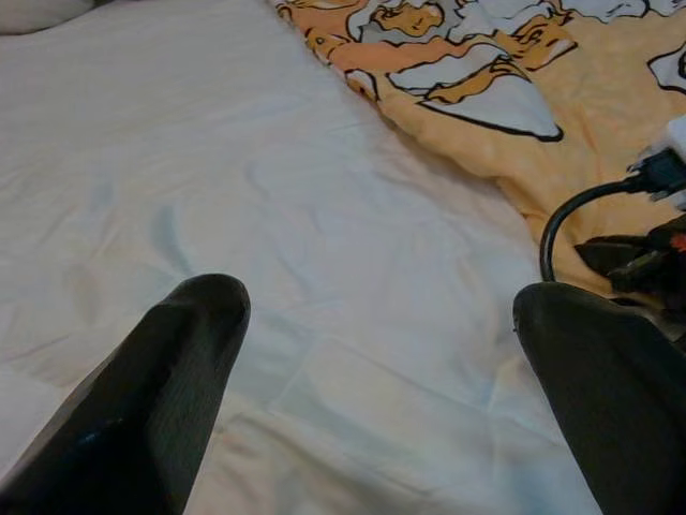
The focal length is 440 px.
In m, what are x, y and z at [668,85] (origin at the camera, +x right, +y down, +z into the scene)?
(0.320, -0.171, 0.432)

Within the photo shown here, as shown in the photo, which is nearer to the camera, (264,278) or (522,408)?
(522,408)

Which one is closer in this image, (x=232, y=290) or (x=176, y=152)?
(x=232, y=290)

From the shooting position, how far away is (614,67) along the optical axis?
47.3 cm

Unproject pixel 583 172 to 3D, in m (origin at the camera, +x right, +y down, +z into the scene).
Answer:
(0.187, -0.068, 0.343)

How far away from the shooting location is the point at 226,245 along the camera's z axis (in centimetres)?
35.7

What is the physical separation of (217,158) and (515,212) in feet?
0.975

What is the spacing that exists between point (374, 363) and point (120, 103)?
1.704ft

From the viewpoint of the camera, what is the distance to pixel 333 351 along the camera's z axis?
0.912ft

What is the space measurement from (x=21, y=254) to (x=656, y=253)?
471mm

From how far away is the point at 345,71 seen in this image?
544 millimetres

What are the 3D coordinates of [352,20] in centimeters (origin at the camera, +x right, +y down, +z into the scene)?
(0.8, -36.0, 66.2)

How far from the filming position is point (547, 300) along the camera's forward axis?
0.093 m

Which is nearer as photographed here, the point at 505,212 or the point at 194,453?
the point at 194,453

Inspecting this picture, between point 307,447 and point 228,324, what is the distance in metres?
0.168

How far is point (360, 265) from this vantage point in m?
0.327

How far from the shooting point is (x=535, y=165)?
350 millimetres

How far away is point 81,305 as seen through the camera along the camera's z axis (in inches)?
12.52

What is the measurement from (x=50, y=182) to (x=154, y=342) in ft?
1.596

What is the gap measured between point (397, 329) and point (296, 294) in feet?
0.254

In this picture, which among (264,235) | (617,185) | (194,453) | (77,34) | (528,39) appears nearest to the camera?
(194,453)

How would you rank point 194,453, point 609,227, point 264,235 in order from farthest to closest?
1. point 264,235
2. point 609,227
3. point 194,453

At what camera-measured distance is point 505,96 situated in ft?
1.362
